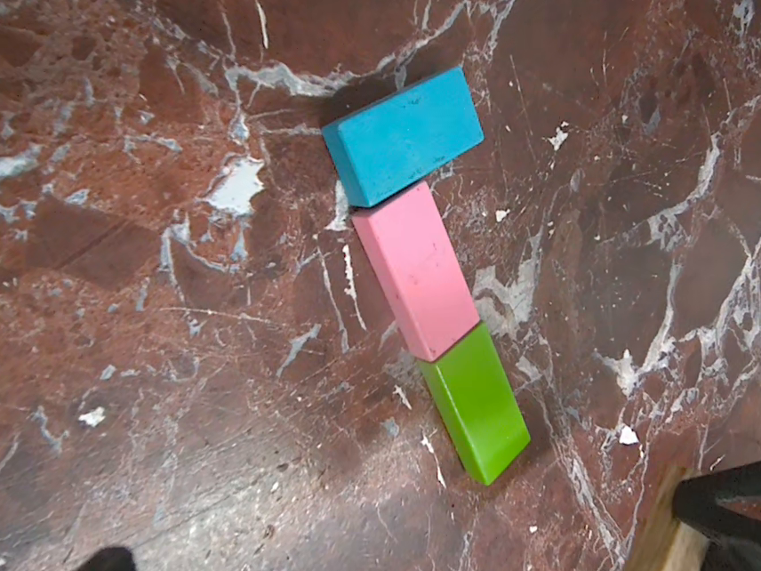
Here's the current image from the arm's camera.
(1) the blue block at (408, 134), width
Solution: About 1.2 in, judging by the image.
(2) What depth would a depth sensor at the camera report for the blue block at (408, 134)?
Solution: Approximately 8.7 in.
